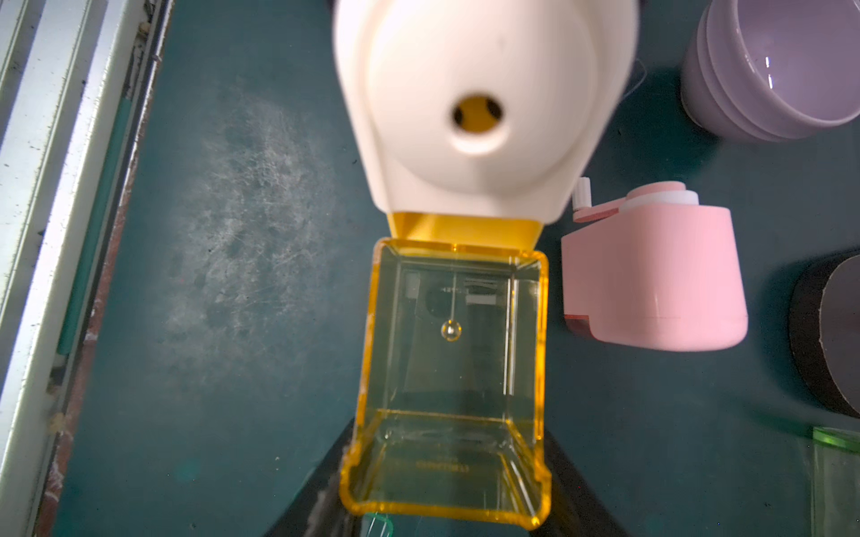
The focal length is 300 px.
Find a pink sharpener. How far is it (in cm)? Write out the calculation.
Position in the image: (649, 265)
Edges: (652, 348), (658, 182)
Size in the image = sqrt((658 - 652)**2 + (348 - 182)**2) = 166 px
Physical size ~ 7.8 cm
Depth = focal length * physical size / size in the image = 300 * 7.8 / 166 = 14.1 cm
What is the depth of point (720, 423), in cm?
22.6
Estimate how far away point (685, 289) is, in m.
0.14
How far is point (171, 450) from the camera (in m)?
0.16
